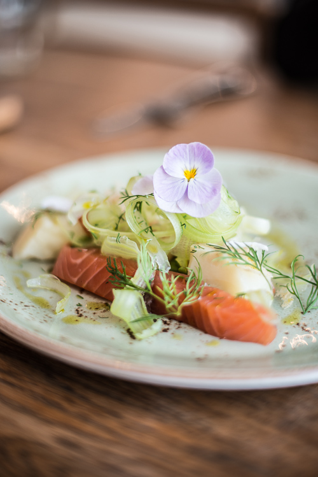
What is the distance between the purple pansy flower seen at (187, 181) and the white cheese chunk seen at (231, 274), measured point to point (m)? That's roughly 0.053 m.
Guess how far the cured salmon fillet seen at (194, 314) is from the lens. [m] Approximately 0.326 m.
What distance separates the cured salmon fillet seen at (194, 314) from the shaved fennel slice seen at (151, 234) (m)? Roughly 0.051 m in a straight line.
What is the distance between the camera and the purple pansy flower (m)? 0.338 m or so.
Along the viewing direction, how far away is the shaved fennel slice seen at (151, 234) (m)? It's about 0.348 m away.
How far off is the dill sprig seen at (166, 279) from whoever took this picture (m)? 0.331 m, roughly.
